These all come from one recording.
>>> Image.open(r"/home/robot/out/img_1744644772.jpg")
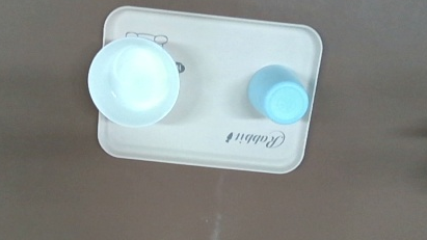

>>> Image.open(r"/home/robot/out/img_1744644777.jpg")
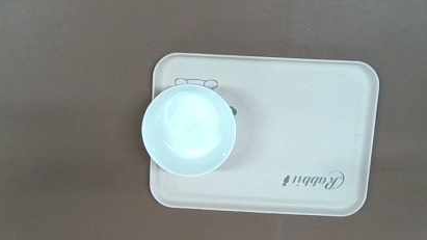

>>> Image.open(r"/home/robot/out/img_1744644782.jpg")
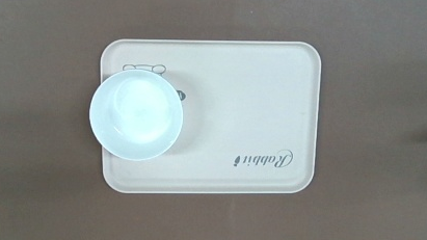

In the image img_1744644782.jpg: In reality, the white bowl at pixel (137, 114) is 121 mm wide.
